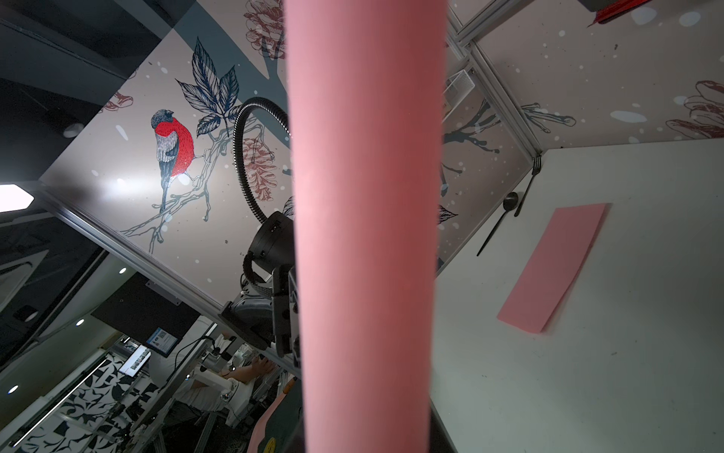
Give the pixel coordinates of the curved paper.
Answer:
[364, 195]

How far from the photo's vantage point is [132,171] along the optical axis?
2.121 ft

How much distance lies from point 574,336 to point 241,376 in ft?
4.705

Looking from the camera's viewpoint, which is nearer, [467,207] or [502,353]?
[502,353]

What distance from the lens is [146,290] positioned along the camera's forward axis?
2.570 ft

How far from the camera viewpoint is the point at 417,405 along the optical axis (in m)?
0.069

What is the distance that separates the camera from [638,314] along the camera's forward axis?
1.254 ft

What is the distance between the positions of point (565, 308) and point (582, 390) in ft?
0.429

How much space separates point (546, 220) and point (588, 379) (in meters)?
0.348

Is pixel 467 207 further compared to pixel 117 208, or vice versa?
pixel 467 207

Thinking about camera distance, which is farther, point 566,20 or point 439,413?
point 566,20

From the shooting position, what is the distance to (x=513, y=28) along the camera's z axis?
62.9 centimetres

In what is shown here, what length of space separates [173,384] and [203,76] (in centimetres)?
87.6

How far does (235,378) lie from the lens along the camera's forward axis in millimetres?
1302

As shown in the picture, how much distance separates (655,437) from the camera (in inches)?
11.86

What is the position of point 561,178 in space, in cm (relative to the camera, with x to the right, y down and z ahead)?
(52.4, -11.2, 67.3)

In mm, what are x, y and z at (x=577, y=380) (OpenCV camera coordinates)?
(326, 222, 386)

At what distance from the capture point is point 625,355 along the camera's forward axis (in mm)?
365
